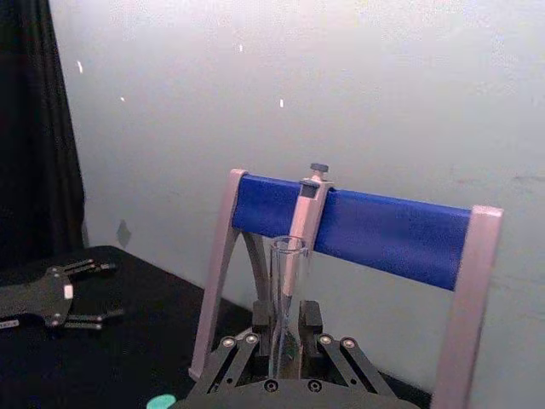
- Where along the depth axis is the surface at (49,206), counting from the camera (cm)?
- 91.7 cm or so.
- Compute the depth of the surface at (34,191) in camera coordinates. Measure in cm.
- The surface at (34,191) sits about 92.4 cm away.
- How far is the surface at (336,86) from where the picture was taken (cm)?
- Somewhere near 44.3 cm.
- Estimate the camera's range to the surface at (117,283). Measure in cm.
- Maybe 69.9 cm.
